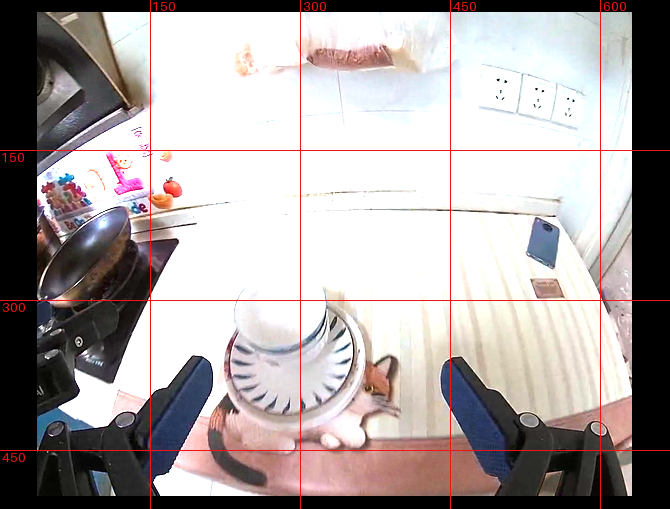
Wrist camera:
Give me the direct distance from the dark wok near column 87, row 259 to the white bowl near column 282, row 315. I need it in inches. 23.5
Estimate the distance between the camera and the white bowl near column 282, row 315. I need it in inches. 15.3
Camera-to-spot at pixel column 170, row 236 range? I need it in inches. 26.8
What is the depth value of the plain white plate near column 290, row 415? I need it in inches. 12.5
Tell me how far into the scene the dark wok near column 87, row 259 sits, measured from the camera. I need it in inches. 21.4
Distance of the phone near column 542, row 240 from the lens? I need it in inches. 20.7
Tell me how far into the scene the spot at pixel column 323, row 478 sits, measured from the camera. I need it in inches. 11.2
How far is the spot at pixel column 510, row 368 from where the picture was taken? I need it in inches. 14.1
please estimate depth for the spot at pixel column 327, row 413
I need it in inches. 12.4
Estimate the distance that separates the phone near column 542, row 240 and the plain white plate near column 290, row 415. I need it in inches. 24.3
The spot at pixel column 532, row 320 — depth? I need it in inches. 16.0
